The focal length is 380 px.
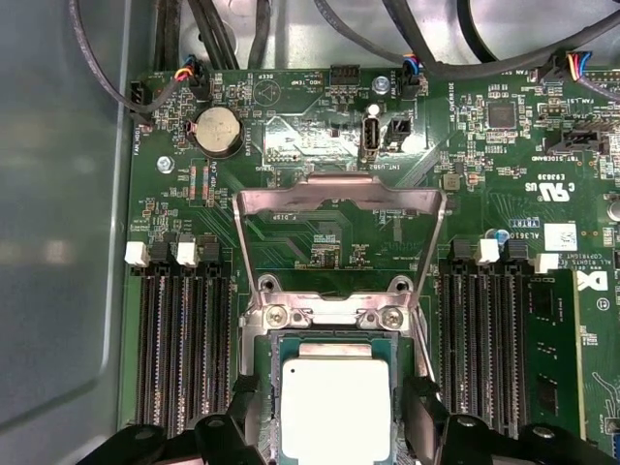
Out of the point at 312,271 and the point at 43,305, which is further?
the point at 312,271

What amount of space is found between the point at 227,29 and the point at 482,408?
8.24 inches

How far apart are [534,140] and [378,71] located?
0.07 meters

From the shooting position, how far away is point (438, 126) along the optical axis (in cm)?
16.5

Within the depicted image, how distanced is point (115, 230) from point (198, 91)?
6.9cm

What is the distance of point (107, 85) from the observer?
0.14 m

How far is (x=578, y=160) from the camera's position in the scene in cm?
16.1

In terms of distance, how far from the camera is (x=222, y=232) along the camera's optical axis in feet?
0.54

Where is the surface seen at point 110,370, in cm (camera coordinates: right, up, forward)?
(-8.2, -5.5, 15.6)

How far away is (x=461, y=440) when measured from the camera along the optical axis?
0.299 ft

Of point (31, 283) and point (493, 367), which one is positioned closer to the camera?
point (31, 283)

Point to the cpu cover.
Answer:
[339, 188]

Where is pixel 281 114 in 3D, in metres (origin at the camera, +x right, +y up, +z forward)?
(-0.013, 0.054, 0.169)

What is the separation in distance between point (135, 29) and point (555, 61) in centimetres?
18.3

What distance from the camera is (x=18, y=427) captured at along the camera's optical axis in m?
0.11

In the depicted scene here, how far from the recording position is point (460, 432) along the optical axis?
9.5cm

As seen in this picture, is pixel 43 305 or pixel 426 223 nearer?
pixel 43 305

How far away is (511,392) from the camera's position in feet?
0.49
